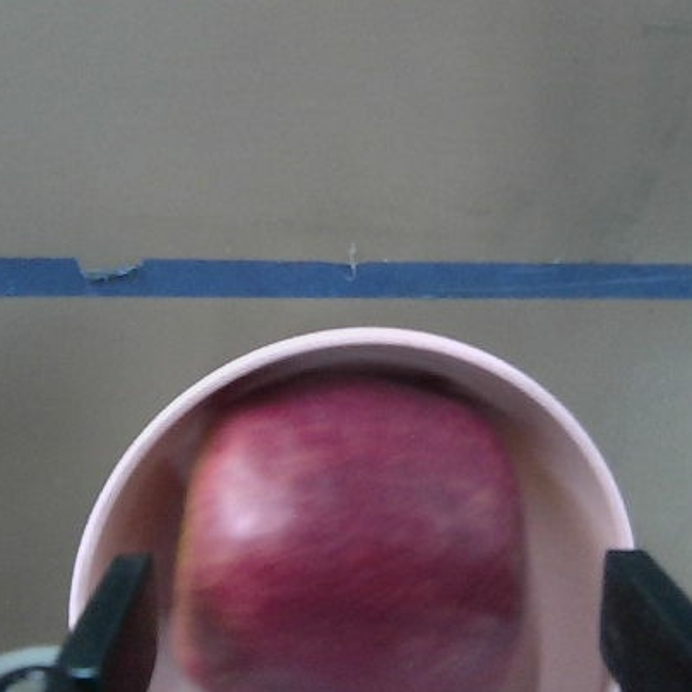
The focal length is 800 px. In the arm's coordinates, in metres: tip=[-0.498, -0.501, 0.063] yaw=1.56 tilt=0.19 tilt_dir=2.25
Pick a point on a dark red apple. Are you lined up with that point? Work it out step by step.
Dark red apple: pixel (346, 550)
Spot straight below the gripper: (376, 585)
Error right in the picture ≈ -0.006 m
Error up in the picture ≈ 0.008 m
Picture right, in the arm's axes = (cos(yaw), sin(yaw)) = (cos(1.56), sin(1.56)) = (0.011, 1.000)
Picture up, in the arm's axes = (-sin(yaw), cos(yaw)) = (-1.000, 0.011)
Move = error right × picture right + error up × picture up = -0.006 × (0.011, 1.000) + 0.008 × (-1.000, 0.011) = (-0.008, -0.006) m
Target = tip + move = (-0.498, -0.501) + (-0.008, -0.006) = (-0.506, -0.507) m
Distance to move = √((-0.008)² + (-0.006)²) = 0.010 m
Lined up (within 0.02 m)? 0.010 < 0.02, so yes
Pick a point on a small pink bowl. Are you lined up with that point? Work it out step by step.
Small pink bowl: pixel (119, 514)
Spot straight below the gripper: (376, 585)
Error right in the picture ≈ -0.051 m
Error up in the picture ≈ 0.013 m
Picture right, in the arm's axes = (cos(yaw), sin(yaw)) = (cos(1.56), sin(1.56)) = (0.011, 1.000)
Picture up, in the arm's axes = (-sin(yaw), cos(yaw)) = (-1.000, 0.011)
Move = error right × picture right + error up × picture up = -0.051 × (0.011, 1.000) + 0.013 × (-1.000, 0.011) = (-0.014, -0.051) m
Target = tip + move = (-0.498, -0.501) + (-0.014, -0.051) = (-0.512, -0.552) m
Distance to move = √((-0.014)² + (-0.051)²) = 0.053 m
Lined up (within 0.02 m)? 0.053 ≥ 0.02, so no
